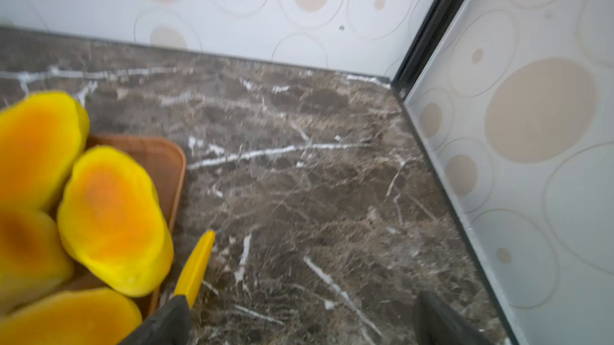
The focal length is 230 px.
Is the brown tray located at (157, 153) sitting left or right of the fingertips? left
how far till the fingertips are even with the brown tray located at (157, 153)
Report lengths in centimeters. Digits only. 16.1
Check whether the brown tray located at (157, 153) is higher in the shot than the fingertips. yes
